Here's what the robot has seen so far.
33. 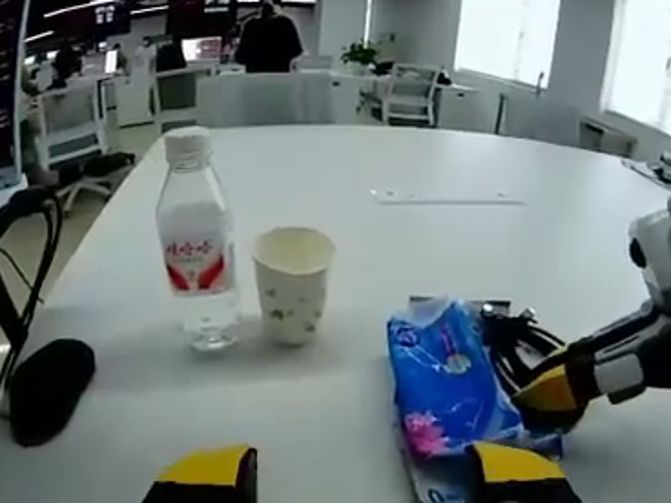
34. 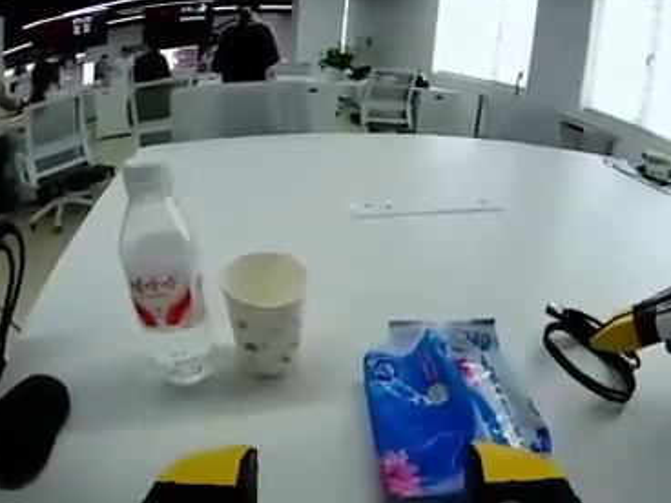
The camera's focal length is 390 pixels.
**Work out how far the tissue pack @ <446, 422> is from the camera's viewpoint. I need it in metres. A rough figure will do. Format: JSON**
{"answer_m": 0.24}

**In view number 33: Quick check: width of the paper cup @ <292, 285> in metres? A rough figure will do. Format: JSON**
{"answer_m": 0.05}

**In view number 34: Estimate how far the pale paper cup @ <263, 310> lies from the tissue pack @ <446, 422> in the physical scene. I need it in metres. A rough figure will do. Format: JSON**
{"answer_m": 0.14}

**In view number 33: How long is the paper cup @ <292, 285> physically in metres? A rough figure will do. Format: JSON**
{"answer_m": 0.10}

